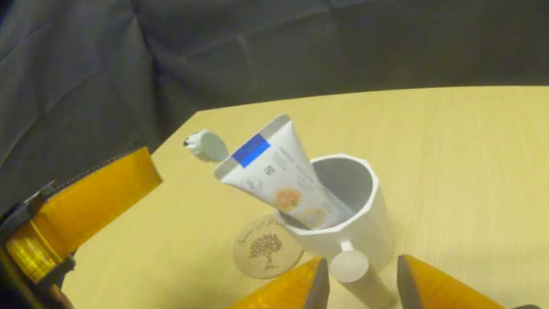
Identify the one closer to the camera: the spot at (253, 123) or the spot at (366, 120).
spot at (366, 120)

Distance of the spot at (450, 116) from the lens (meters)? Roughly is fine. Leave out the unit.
0.33

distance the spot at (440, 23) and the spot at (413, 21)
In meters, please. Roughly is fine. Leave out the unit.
0.06

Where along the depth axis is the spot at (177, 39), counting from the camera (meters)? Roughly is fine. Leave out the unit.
0.81

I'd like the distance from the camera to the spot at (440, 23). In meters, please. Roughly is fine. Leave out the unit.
0.37

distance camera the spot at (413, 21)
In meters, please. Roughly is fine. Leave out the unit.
0.40

